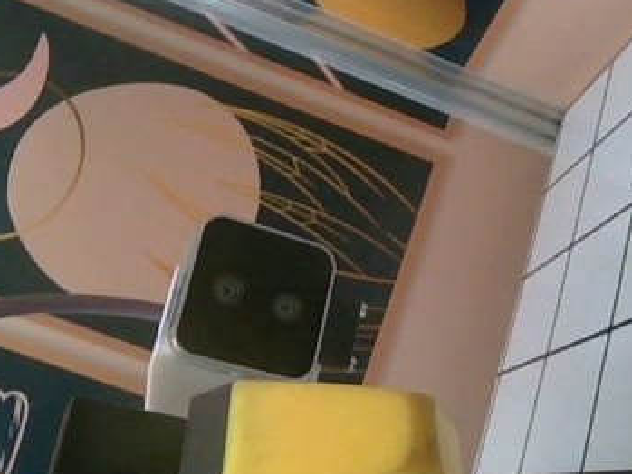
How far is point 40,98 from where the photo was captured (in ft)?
2.564

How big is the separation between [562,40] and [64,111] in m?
0.521

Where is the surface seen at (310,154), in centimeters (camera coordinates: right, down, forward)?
(-0.5, -9.0, 80.1)

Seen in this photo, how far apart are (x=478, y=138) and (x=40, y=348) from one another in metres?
0.520

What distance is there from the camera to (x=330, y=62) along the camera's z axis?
32.80 inches

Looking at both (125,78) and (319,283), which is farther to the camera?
(125,78)

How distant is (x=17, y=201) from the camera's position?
0.743 m

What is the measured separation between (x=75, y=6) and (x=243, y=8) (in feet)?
0.594

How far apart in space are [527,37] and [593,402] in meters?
0.426

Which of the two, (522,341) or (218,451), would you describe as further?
(522,341)

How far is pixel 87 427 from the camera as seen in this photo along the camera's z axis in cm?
17.1

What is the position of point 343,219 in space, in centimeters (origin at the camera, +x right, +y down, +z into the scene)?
(3.1, -1.8, 78.1)

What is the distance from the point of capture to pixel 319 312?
0.684 feet

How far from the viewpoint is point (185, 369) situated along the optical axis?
0.583ft

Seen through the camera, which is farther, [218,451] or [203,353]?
[203,353]

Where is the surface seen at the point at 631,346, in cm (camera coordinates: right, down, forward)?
(19.7, 6.8, 42.8)

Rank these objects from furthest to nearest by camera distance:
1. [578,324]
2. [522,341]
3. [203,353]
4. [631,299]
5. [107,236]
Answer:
[107,236]
[522,341]
[578,324]
[631,299]
[203,353]

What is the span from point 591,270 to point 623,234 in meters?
0.046

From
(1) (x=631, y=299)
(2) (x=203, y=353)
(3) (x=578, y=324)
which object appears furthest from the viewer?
(3) (x=578, y=324)

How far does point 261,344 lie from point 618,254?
1.258ft

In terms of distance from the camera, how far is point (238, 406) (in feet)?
0.421

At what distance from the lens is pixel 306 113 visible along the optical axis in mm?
816

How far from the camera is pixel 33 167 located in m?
0.757
